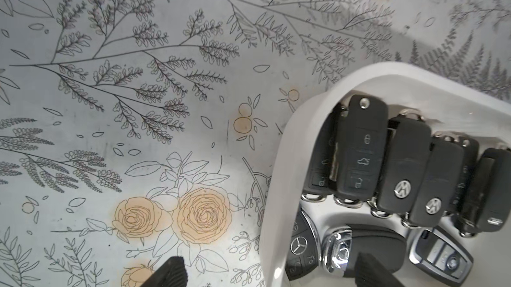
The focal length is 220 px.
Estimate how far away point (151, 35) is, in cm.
13.3
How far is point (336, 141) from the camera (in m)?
0.146
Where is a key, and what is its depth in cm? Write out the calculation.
Position in the image: (439, 255)
Edge pixels: (429, 274), (453, 238)
Span in the image = sqrt((453 - 429)**2 + (274 - 238)**2) = 43 px
Real span ~ 3.7 cm
Distance = focal length * real span / span in the image = 220 * 3.7 / 43 = 18.9 cm
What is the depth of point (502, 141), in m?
0.184
